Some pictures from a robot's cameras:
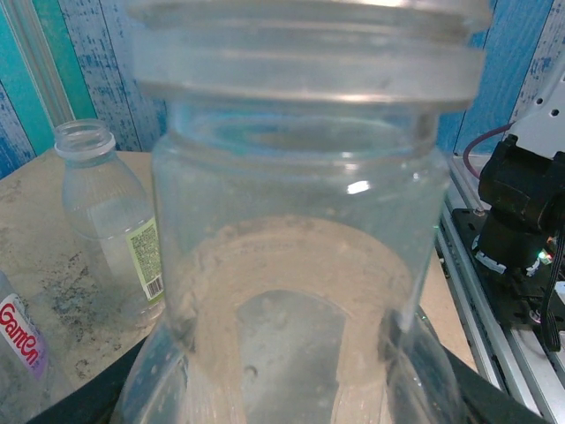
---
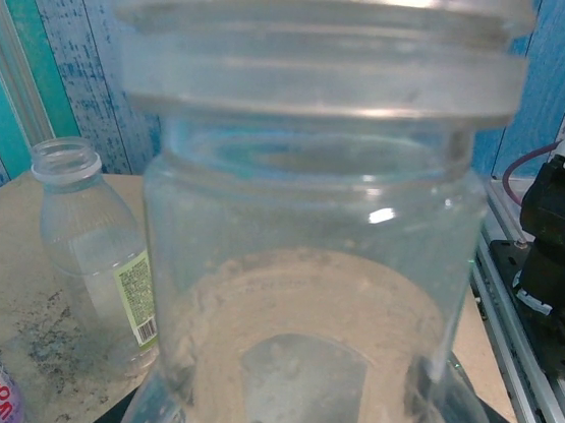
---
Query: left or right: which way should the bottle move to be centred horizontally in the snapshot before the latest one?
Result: right
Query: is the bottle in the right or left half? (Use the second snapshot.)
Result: left
